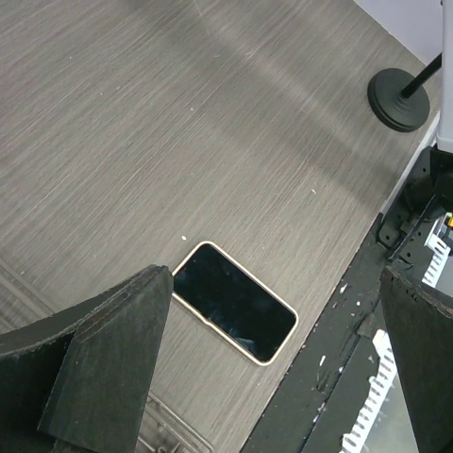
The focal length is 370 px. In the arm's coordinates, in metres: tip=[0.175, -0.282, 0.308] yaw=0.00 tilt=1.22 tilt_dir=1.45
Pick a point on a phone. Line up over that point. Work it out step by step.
Phone: at (213, 287)
Where the gripper would land: (194, 323)
Error right in the image ~ 0.018 m
Error up in the image ~ 0.040 m
Image right, in the arm's axes = (cos(yaw), sin(yaw)) = (cos(0.00), sin(0.00)) = (1.000, 0.000)
Image up, in the arm's axes = (-sin(yaw), cos(yaw)) = (0.000, 1.000)
Move = error right * image right + error up * image up = 0.018 * (1.000, 0.000) + 0.040 * (0.000, 1.000) = (0.018, 0.040) m
Goal = tip + move = (0.175, -0.282) + (0.018, 0.040) = (0.193, -0.242) m
Length of the move = sqrt(0.018**2 + 0.040**2) = 0.044 m
Lined up before moving (within 0.02 m)? 0.044 >= 0.02, so no
